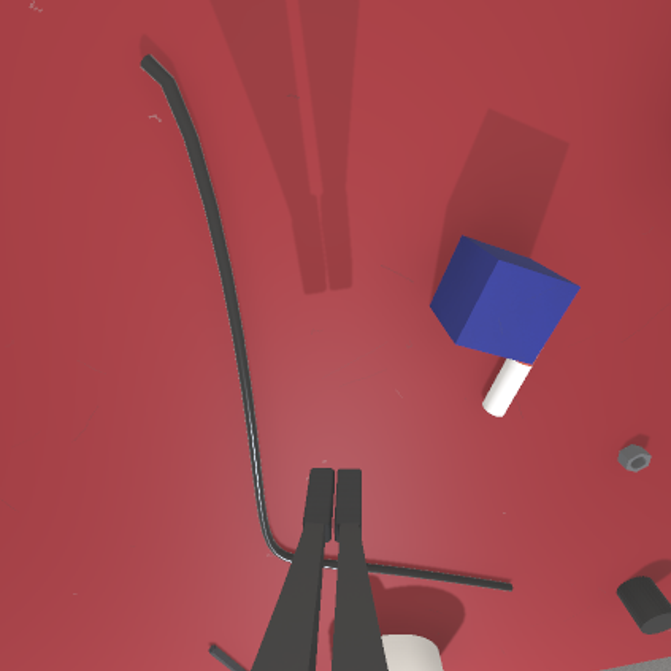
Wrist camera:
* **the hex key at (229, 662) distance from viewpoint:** 279mm.
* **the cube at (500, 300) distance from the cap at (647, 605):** 291mm.
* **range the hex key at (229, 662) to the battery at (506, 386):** 283mm.
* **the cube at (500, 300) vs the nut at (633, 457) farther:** The nut.
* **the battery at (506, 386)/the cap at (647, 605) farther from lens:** The cap.
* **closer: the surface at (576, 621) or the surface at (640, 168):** The surface at (640, 168).
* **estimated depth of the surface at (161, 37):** 103mm.
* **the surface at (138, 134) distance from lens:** 115mm.
